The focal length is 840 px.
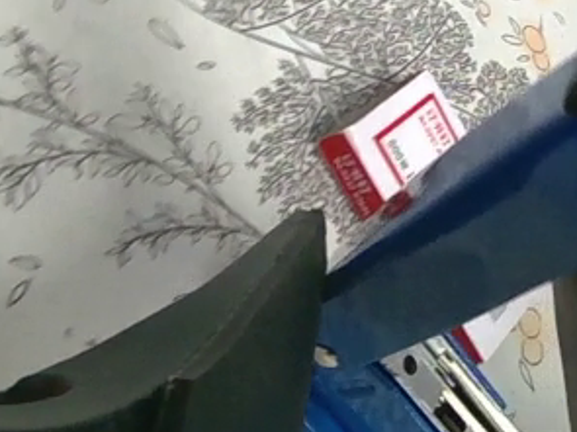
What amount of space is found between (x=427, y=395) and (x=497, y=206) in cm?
7.7

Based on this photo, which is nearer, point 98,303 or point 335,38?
point 98,303

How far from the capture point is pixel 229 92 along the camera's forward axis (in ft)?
0.644

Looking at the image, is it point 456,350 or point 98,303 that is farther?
point 456,350

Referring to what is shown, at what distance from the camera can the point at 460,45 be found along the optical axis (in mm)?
246

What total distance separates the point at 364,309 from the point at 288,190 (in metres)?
0.061

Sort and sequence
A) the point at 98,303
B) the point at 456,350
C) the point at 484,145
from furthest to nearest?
1. the point at 456,350
2. the point at 98,303
3. the point at 484,145

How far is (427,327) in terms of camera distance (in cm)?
13.9

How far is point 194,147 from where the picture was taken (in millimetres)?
188

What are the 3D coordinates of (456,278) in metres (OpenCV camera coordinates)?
(0.025, 0.009, 0.124)

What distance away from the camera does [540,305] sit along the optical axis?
24.1cm

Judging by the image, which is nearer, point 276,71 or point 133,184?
point 133,184

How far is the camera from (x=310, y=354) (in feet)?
0.444

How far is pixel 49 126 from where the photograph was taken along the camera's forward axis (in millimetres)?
172

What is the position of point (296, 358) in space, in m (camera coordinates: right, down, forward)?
(0.002, 0.020, 0.123)

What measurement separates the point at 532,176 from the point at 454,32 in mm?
155

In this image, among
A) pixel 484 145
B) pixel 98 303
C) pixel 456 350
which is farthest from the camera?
pixel 456 350

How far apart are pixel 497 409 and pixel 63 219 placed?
0.317ft

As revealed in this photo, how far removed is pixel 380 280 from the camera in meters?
0.136

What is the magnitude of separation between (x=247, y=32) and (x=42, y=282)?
7.5 centimetres

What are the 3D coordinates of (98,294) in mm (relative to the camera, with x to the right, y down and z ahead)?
(-34, 14, 170)

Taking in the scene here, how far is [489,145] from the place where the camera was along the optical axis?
0.365 feet
